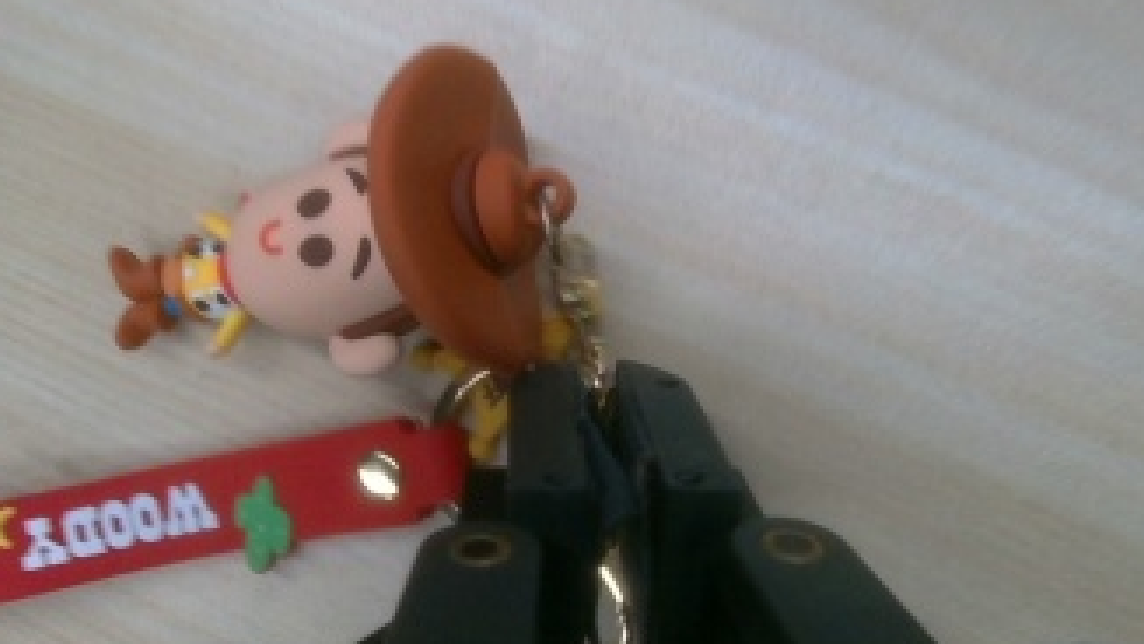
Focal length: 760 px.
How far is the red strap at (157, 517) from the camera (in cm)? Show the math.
Actual span ≈ 1.6 cm
Opposite edges: (149, 469), (166, 562)
Apparent span = sqrt((166 - 149)^2 + (562 - 469)^2) = 95 px
Distance = focal length * actual span / apparent span = 760 * 1.6 / 95 = 12.8 cm
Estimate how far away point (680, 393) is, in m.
0.089
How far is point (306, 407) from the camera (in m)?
0.128
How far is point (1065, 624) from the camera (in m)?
0.110
